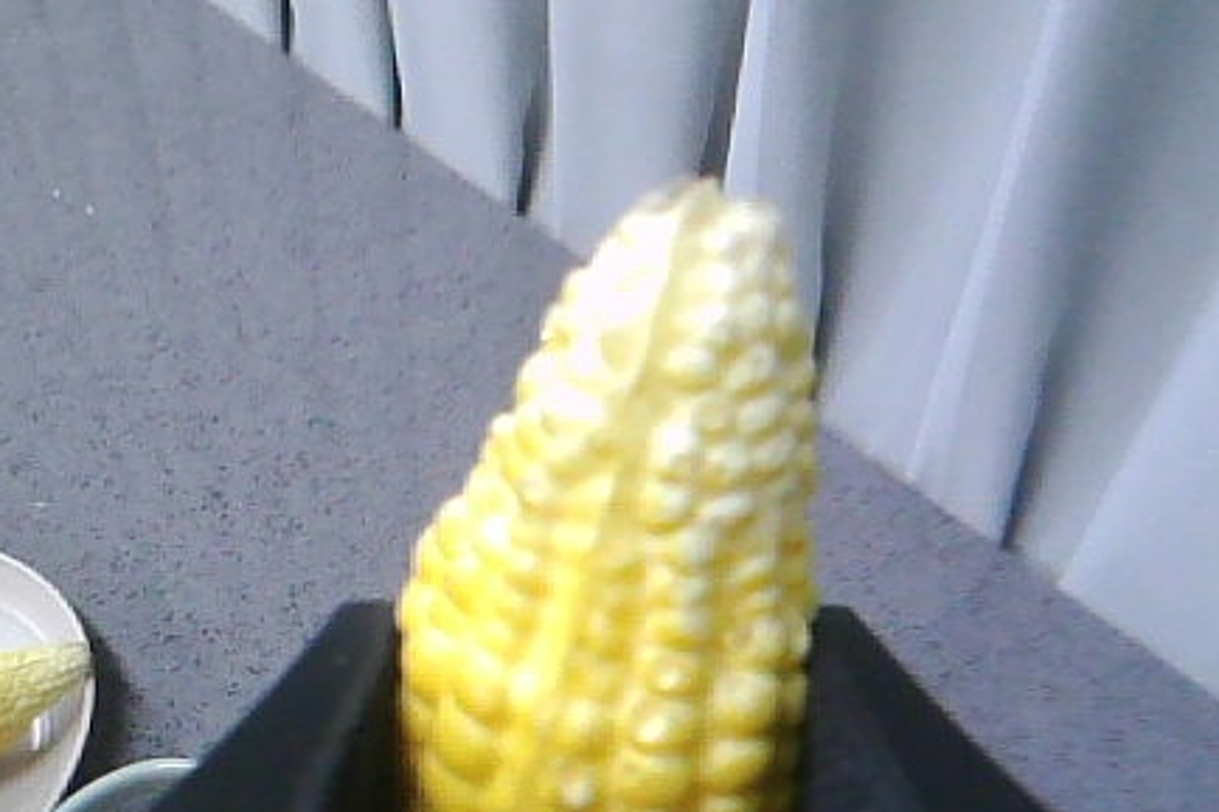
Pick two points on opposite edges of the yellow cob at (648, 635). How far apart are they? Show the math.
True span ≈ 3.2 cm
Edges: (404, 624), (805, 643)
Span in the image = √((805 - 404)² + (643 - 624)²) = 401 px
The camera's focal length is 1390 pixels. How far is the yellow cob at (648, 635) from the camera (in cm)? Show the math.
Distance = focal length × true span / span in the image = 1390 × 3.2 / 401 = 11.1 cm
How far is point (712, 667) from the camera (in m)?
0.103
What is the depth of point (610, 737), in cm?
10.0
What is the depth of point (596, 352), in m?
0.104
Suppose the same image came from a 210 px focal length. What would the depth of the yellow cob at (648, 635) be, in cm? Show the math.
Distance = focal length × true span / span in the image = 210 × 3.2 / 401 = 1.7 cm
